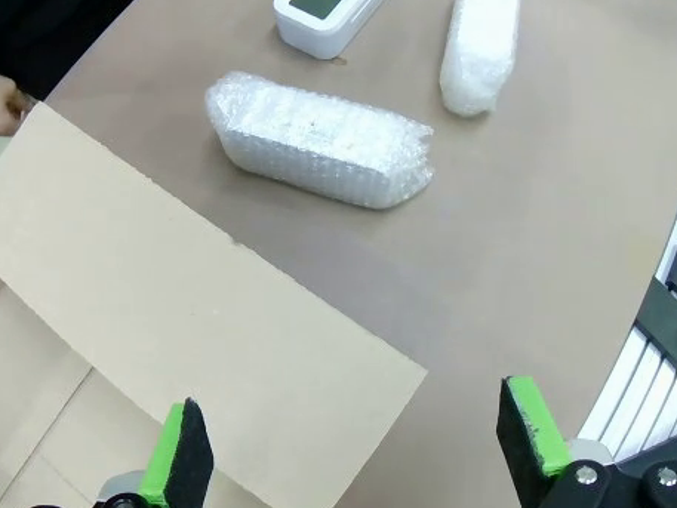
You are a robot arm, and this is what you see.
**Question:** how much deeper in the frame is the spot at 526,76 than the spot at 276,125
Use m. Return JSON.
**Answer:** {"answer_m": 0.101}

**Question:** Distance of the spot at 19,354 relative to the spot at 402,131? Use m. Return JSON.
**Answer:** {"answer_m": 0.379}

**Question:** What is the distance between the camera and the spot at 68,283? Use m. Return JSON.
**Answer:** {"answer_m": 0.323}

**Question:** For the log: distance between the spot at 68,283 and the spot at 208,120? Use m. Return JSON.
**Answer:** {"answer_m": 0.216}

